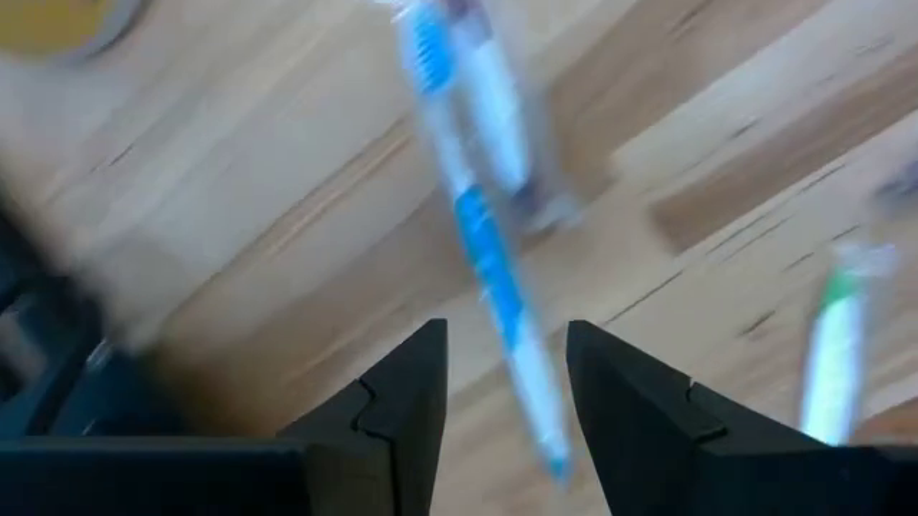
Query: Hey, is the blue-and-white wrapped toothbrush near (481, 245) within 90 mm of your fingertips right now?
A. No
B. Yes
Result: B
